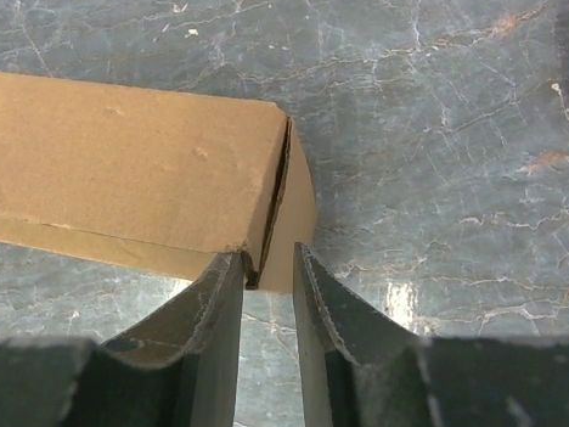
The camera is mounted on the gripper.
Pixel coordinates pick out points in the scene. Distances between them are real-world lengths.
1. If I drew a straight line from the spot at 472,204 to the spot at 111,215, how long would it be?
25.2 centimetres
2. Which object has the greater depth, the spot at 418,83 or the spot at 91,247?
the spot at 418,83
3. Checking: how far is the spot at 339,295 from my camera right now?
10.0 centimetres
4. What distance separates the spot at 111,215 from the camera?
15.0 centimetres
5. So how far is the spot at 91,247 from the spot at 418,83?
26.1 centimetres
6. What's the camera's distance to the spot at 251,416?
33.3 centimetres
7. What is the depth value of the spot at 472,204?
32.4 centimetres
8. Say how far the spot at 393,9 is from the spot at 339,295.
30.2 centimetres
